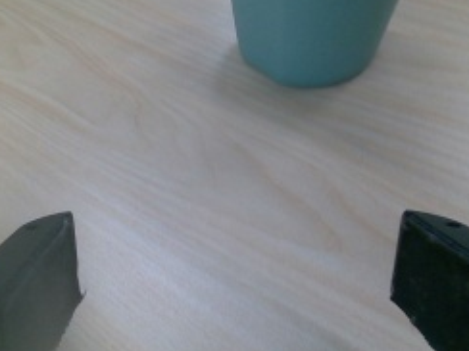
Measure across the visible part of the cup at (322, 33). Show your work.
True span ≈ 6.7 cm
Opposite edges: (237, 33), (383, 33)
Span in the image = 383 - 237 = 146 px
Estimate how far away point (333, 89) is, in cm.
20.4
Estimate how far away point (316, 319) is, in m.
0.144
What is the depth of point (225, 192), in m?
0.177
